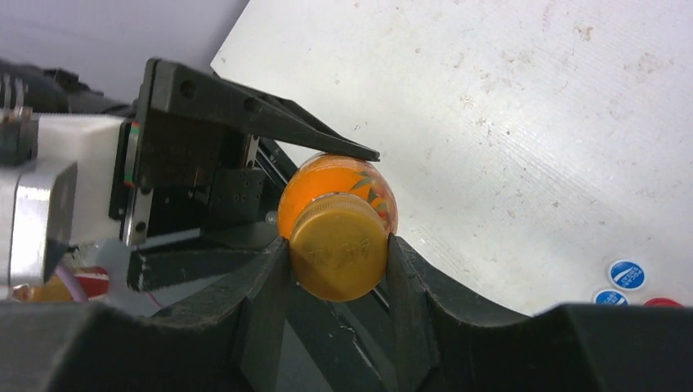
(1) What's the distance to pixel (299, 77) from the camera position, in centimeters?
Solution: 57.5 cm
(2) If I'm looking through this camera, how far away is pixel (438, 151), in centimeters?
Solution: 44.3 cm
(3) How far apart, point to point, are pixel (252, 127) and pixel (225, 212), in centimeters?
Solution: 6.7 cm
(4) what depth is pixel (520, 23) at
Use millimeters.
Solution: 410 mm
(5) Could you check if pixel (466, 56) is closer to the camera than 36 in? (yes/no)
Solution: Yes
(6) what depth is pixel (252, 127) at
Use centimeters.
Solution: 18.1 cm
